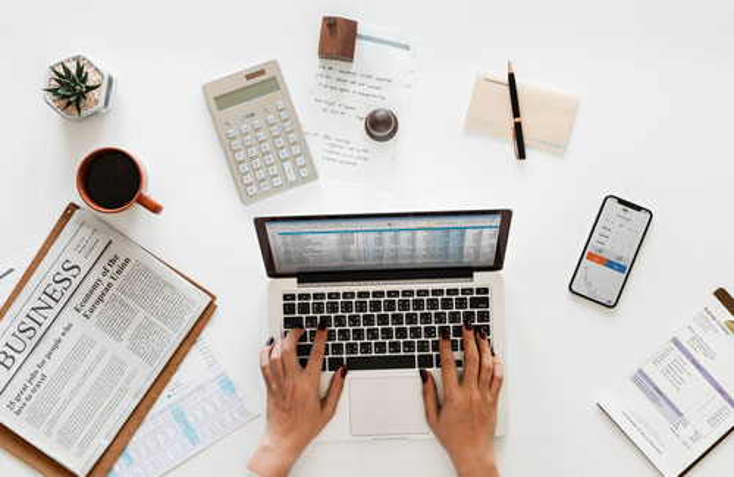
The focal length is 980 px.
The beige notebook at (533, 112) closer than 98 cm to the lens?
no
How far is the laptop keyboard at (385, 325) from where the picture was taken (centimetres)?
Looks like 128.9 cm.
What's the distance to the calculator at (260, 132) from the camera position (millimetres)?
It's roughly 1301 mm from the lens.
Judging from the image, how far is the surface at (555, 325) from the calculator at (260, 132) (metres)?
Looks like 0.471 m.
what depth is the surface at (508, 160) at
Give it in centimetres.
The depth is 131.3 cm.
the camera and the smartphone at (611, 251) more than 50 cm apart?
yes
